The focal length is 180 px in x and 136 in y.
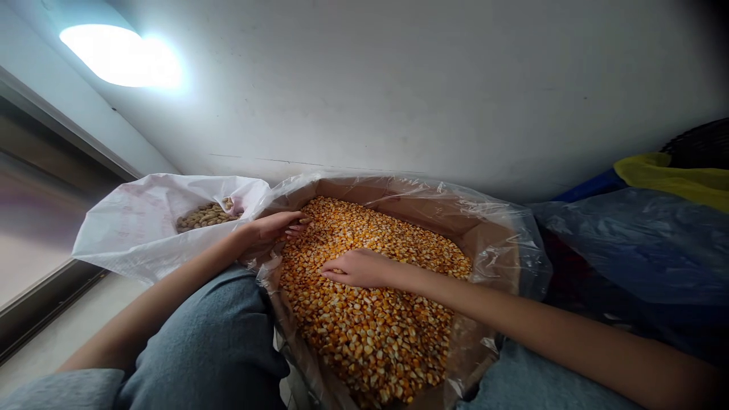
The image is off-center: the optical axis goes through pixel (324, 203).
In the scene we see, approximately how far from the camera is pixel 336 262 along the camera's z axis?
0.26m

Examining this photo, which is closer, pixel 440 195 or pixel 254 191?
pixel 440 195

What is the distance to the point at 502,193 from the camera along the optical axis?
436mm

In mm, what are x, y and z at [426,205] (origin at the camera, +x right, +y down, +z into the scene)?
(257, 8, 453)

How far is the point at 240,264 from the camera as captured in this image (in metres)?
0.29

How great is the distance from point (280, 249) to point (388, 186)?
0.33 metres

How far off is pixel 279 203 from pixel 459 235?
18.06 inches

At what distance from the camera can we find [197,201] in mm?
555

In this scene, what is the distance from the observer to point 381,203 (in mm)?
520

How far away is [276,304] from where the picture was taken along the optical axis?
0.23 metres

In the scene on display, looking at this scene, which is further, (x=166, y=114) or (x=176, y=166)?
(x=176, y=166)

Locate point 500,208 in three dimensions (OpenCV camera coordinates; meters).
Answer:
(0.341, 0.014, 0.349)

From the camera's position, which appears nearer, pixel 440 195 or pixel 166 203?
pixel 440 195

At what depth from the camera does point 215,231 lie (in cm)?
31.6

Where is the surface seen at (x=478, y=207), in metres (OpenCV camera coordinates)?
(0.315, 0.010, 0.368)

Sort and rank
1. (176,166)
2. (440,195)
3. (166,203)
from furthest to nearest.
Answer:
(176,166), (166,203), (440,195)

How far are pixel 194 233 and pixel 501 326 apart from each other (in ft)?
1.39

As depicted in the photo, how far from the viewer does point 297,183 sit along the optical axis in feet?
1.35

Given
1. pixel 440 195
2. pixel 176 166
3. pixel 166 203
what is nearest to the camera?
pixel 440 195

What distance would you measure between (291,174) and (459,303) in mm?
498

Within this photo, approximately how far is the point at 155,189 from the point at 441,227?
77.6 centimetres

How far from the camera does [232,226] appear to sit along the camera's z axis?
1.069ft

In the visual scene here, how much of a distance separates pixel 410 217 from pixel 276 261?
1.307ft
